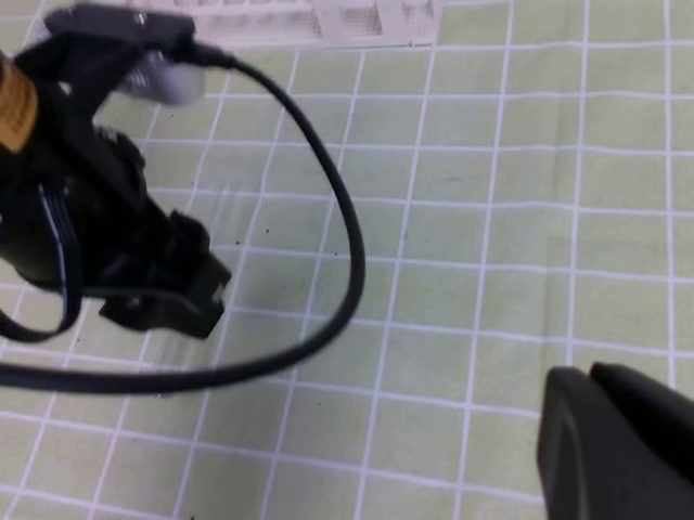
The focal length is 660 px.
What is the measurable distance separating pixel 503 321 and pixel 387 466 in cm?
9.7

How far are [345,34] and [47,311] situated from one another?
26.3cm

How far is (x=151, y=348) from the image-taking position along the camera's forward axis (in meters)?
0.39

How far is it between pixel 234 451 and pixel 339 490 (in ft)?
0.20

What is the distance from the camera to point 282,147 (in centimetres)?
43.0

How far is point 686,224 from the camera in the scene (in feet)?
1.15

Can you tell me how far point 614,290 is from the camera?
0.34m

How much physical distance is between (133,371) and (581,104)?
30.6 centimetres

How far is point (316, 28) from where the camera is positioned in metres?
0.46

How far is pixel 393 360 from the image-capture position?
1.156 ft

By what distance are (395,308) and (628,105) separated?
18.2 cm

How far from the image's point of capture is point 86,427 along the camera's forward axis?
37.4cm

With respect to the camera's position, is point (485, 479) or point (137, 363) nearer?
point (485, 479)

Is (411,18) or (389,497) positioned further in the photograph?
(411,18)

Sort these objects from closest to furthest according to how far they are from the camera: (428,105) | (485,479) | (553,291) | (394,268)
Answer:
1. (485,479)
2. (553,291)
3. (394,268)
4. (428,105)

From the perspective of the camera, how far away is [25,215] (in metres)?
0.22

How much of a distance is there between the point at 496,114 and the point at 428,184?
6.2 centimetres

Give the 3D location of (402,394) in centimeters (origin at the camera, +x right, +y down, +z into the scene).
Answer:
(3.5, 6.1, 34.3)

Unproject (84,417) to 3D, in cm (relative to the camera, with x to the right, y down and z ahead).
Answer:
(-14.2, 7.9, 37.7)

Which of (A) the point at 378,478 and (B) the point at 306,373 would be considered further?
(B) the point at 306,373

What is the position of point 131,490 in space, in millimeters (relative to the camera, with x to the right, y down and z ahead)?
(-108, 113, 353)

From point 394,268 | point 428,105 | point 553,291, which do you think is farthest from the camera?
point 428,105

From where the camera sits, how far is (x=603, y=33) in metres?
0.41
